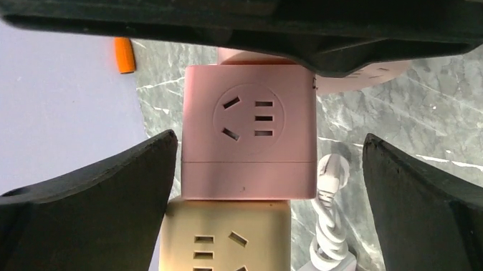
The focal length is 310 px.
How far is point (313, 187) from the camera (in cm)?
12.8
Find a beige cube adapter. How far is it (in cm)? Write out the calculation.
Location: (223, 235)
Edge pixels: (161, 234), (289, 234)
Size in pixels = 289 - 161 = 128 px
Actual size ~ 5.2 cm
Depth = focal length * actual size / size in pixels = 310 * 5.2 / 128 = 12.6 cm
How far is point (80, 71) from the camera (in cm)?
49.2
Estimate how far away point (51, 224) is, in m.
0.067
